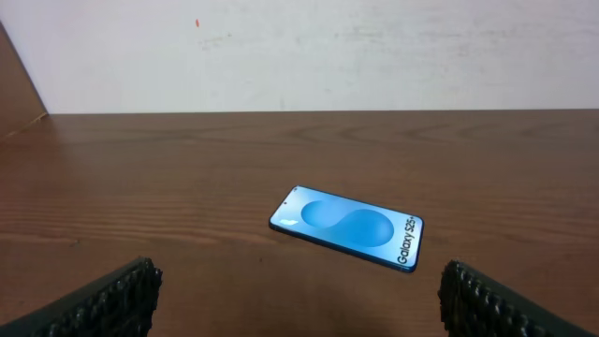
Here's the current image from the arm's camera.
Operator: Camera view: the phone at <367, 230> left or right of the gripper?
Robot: Right, that's it.
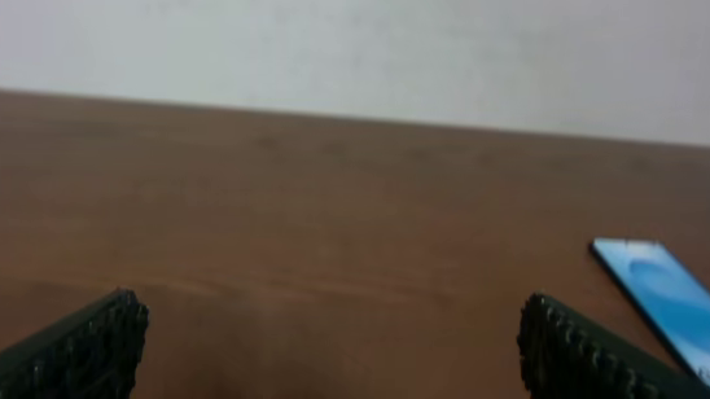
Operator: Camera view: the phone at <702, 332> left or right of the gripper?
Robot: Right, that's it.
